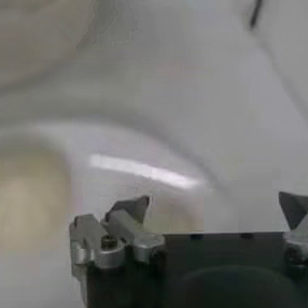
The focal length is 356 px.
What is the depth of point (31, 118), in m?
0.353
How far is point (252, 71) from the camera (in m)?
0.478
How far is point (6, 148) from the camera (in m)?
0.311
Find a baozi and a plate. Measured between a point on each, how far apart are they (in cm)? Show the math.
Baozi: at (15, 191), depth ≈ 30.4 cm
Plate: at (140, 169), depth ≈ 34.2 cm
Difference across the image ≈ 10.2 cm
Depth difference = 34.2 − 30.4 = 3.8 cm
Total distance = √(difference across the image² + depth difference²) = √(10.2² + 3.8²) = 10.9 cm
